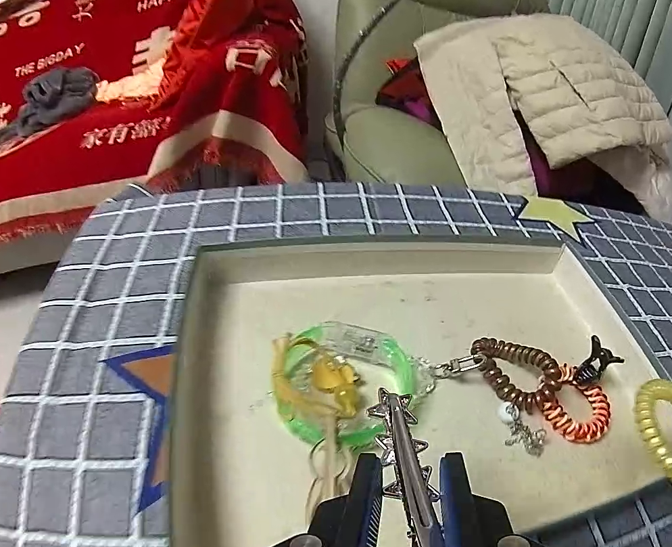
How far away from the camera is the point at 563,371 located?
22.8cm

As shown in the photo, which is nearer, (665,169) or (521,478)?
(521,478)

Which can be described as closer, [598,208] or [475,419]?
[475,419]

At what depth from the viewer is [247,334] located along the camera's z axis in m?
0.256

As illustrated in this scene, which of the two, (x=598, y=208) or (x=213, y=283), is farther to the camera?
(x=598, y=208)

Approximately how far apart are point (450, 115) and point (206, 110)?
0.470 metres

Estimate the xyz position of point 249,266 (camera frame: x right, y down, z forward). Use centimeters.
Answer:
(-6.0, -0.6, 28.8)

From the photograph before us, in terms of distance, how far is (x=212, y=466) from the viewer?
0.609ft

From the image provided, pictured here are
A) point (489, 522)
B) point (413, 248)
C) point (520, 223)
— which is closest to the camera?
point (489, 522)

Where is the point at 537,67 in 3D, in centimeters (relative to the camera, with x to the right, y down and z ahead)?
(32.1, -37.7, 60.2)

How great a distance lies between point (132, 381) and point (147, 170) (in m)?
0.740

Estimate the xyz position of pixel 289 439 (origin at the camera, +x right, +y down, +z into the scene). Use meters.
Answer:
(-0.026, 0.083, 0.199)

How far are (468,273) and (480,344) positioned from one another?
3.66 inches

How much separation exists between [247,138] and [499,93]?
486mm

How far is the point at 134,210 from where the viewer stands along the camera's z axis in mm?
375

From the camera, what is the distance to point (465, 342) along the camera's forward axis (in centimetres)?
25.8

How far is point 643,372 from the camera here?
0.725 feet

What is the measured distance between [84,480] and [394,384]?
0.185 metres

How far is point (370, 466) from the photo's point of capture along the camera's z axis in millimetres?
101

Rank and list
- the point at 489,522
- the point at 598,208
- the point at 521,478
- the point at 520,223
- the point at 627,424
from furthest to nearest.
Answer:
1. the point at 598,208
2. the point at 520,223
3. the point at 627,424
4. the point at 521,478
5. the point at 489,522

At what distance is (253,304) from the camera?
10.90 inches

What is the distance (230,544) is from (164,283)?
195 millimetres

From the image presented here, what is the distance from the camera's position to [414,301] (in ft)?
0.940
